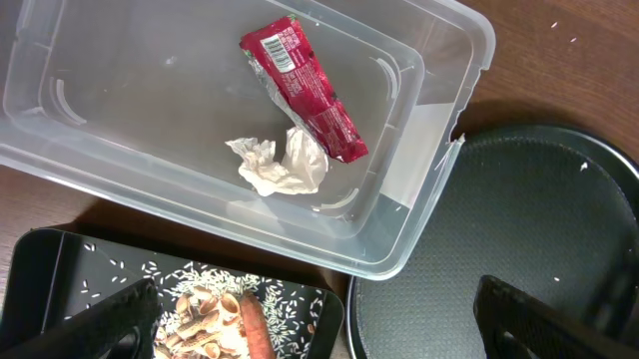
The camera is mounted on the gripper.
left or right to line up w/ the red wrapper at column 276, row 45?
From what I can see, left.
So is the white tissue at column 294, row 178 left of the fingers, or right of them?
Hmm, left.
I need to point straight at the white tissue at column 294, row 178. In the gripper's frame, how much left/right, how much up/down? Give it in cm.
It's 2.2 cm left and 4.6 cm down.
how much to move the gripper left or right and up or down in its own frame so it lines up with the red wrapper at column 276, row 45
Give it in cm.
You'd move 3.7 cm left and 5.5 cm up.
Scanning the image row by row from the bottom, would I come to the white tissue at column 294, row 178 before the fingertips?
No.
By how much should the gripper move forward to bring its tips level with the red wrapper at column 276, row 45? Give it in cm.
22.1 cm from the fingertips.
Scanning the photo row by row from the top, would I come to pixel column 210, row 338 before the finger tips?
No.
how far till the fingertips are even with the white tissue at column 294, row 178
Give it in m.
About 0.175 m.
